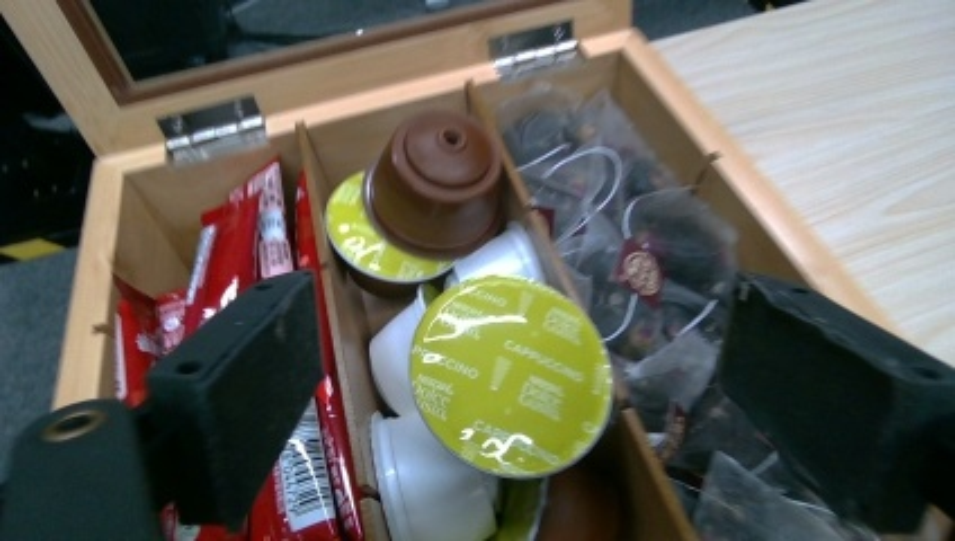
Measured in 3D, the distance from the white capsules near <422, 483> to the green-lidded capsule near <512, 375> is 43 mm.
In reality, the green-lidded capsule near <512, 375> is 53 mm wide.
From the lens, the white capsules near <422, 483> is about 136 mm away.
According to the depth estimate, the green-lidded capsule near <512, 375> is 123 mm from the camera.
